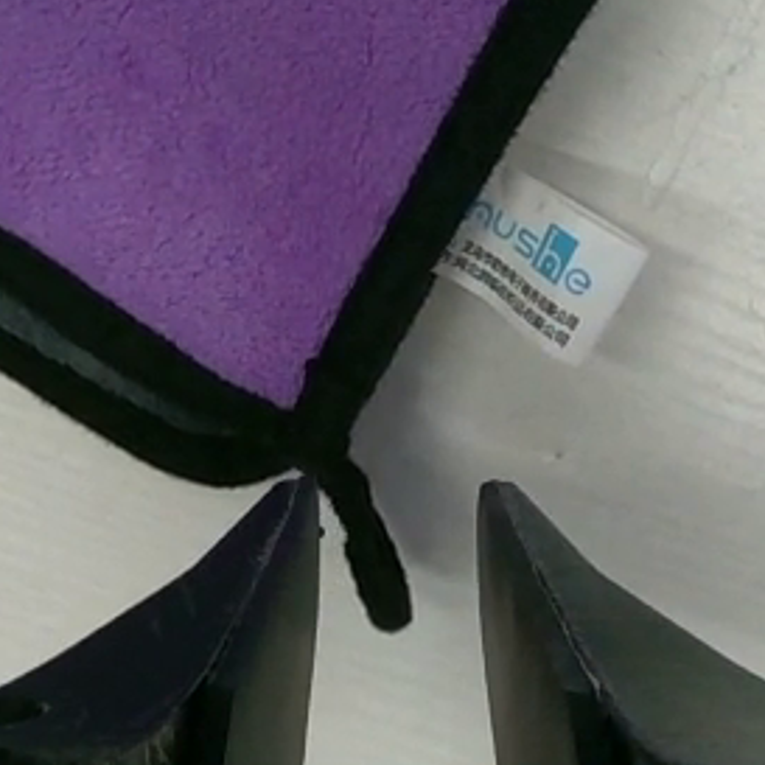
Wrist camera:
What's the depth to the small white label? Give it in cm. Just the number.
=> 17.4
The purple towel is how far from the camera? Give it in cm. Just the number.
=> 16.5
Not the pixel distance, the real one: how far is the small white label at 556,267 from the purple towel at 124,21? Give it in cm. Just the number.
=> 7.6
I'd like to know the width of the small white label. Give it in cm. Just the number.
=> 2.8
